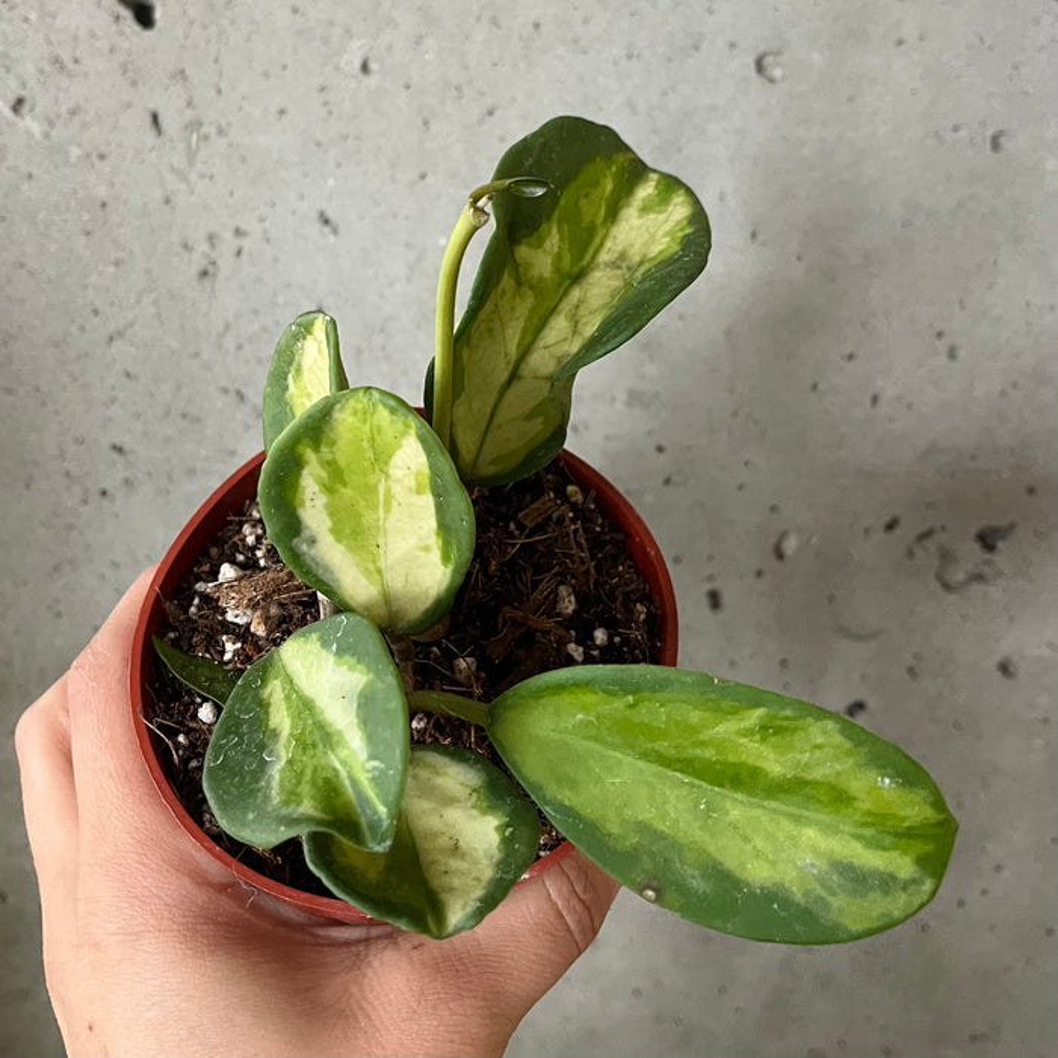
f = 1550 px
Tell me the width of the terracotta plastic pot in the real world. Answer in inches. A rough figure will do. Spell it out. Answer: three inches
The green leaf located at (729, 801) vs the terracotta plastic pot, which is nearer the lens? Answer: the green leaf
What's the z-distance of the green stem located at (448, 303) from the camera? Answer in inches. A rough figure will do. Spell it out. Answer: nine inches
How long is the green leaf located at (729, 801) in reality? Answer in inches. A rough figure will do. Spell it out. Answer: three inches
